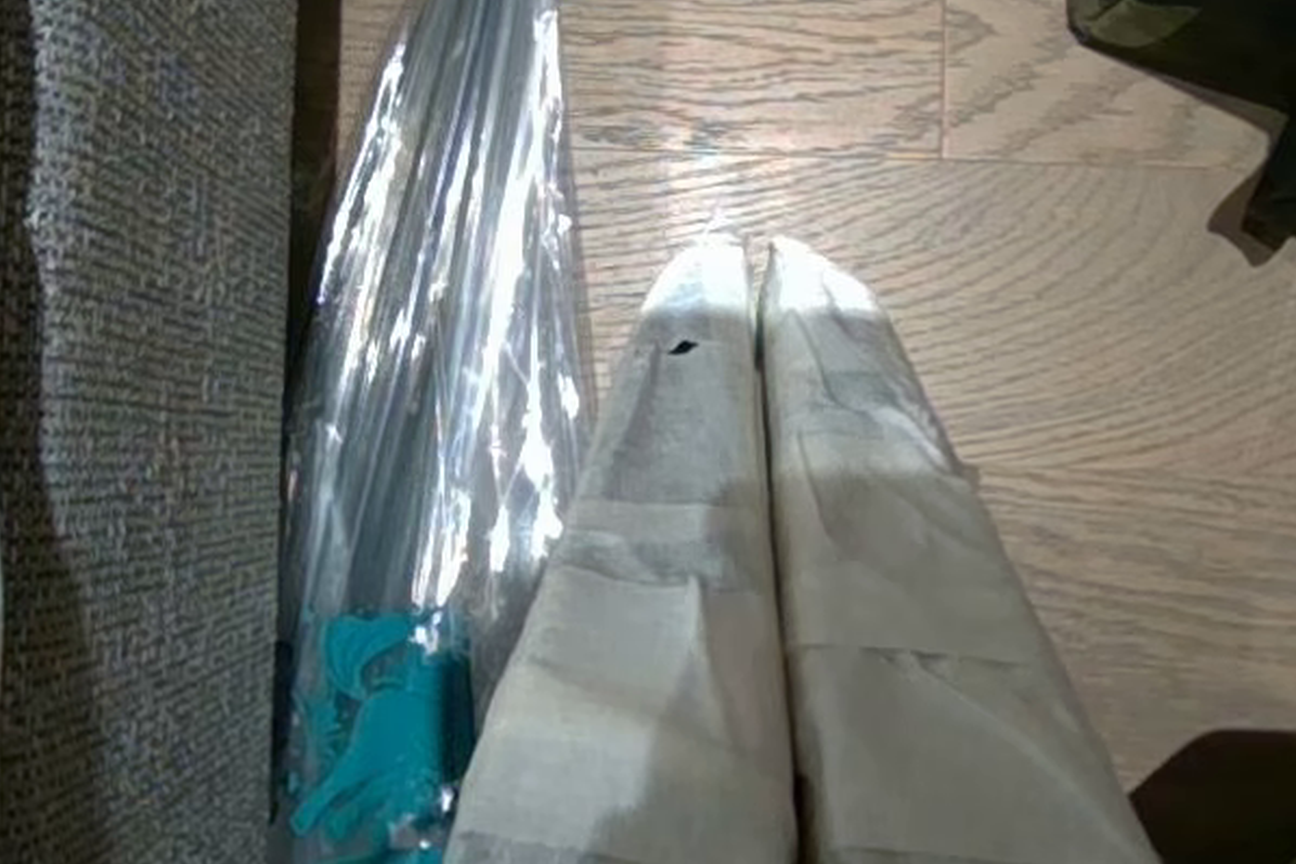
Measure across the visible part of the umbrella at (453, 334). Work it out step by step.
True size ≈ 11.2 cm
Edge pixels: (313, 324), (581, 345)
Apparent size = √((581 − 313)² + (345 − 324)²) = 269 px
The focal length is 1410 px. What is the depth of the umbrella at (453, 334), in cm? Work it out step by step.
Distance from the camera = focal length × true size ÷ apparent size = 1410 × 11.2 ÷ 269 = 58.7 cm
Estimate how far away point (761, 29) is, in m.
0.623
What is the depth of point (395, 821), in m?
0.520
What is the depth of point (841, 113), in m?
0.619
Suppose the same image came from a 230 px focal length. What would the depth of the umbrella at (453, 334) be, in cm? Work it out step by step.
Distance from the camera = focal length × true size ÷ apparent size = 230 × 11.2 ÷ 269 = 9.6 cm
